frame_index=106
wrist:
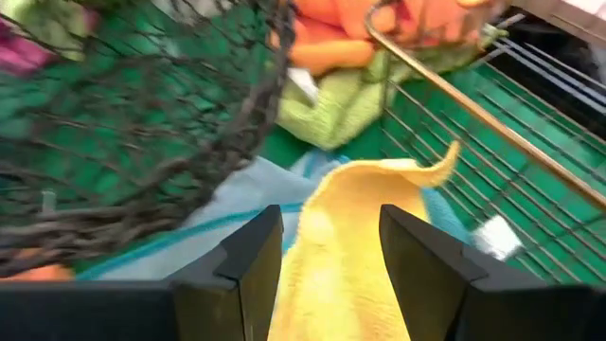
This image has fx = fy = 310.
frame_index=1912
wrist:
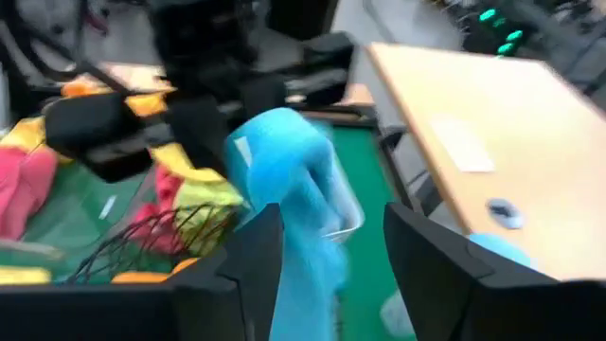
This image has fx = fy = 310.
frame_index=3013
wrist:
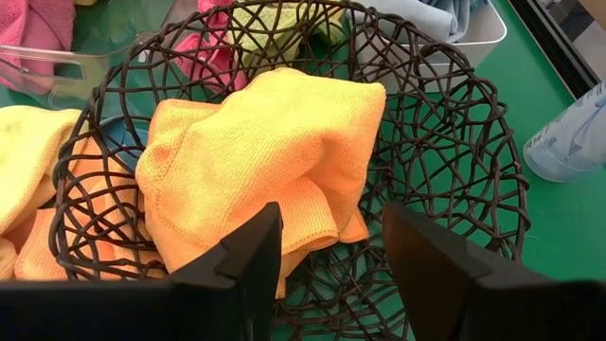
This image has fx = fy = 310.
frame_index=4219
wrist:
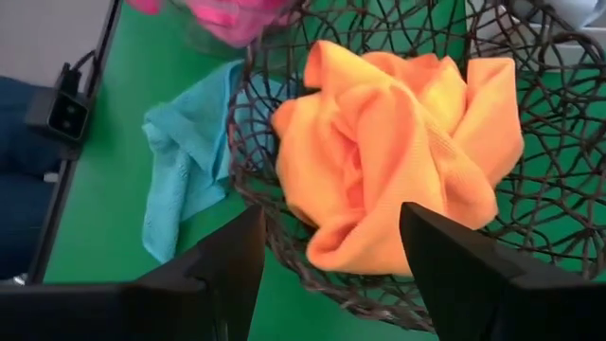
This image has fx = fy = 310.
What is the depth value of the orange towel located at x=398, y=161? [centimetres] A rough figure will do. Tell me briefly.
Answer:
Estimated at 20 cm.
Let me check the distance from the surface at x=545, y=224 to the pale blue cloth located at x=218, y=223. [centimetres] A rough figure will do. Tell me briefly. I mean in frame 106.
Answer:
Just about 24 cm.
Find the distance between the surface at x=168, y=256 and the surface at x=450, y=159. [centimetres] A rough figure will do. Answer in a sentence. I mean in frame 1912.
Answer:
That's roughly 62 cm.
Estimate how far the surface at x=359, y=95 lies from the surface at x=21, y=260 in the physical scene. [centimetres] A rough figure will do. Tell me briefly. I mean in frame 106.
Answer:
About 25 cm, straight-line.
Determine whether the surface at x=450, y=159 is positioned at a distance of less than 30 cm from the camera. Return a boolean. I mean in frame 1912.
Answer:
False
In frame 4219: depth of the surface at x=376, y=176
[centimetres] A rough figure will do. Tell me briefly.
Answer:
Close to 21 cm.
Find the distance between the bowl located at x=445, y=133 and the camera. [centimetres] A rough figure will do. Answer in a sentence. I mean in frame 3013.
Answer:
It's 28 cm away.
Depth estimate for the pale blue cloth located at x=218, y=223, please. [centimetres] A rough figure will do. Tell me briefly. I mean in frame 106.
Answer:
About 20 cm.
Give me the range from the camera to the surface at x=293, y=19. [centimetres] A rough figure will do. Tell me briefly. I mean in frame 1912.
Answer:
Looks like 261 cm.
